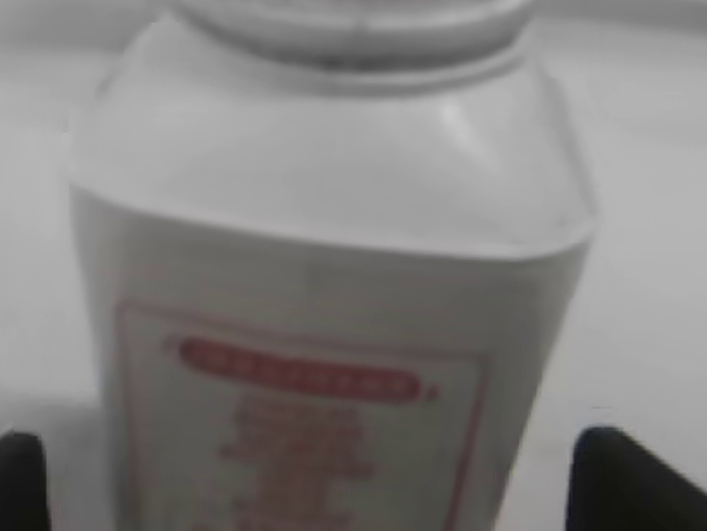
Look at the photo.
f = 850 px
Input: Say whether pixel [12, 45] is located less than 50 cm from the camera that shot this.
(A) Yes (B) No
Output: A
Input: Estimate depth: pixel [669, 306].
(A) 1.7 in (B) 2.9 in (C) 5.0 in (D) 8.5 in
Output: D
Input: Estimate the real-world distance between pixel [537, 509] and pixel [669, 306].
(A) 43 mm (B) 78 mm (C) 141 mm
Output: B
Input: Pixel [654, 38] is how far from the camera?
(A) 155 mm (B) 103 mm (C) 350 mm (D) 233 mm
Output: C
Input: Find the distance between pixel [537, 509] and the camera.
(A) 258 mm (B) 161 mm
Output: B
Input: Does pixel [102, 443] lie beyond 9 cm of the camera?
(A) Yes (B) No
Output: A
